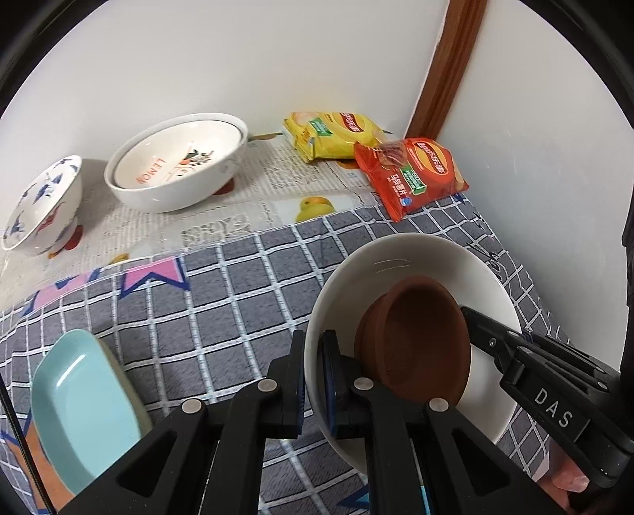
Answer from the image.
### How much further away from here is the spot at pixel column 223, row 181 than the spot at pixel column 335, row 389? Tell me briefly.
18 cm more distance.

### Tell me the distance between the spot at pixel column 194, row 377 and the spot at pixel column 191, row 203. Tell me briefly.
Roughly 19 cm in a straight line.

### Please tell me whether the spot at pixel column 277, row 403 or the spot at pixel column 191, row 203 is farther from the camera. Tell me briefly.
The spot at pixel column 191, row 203 is deeper.

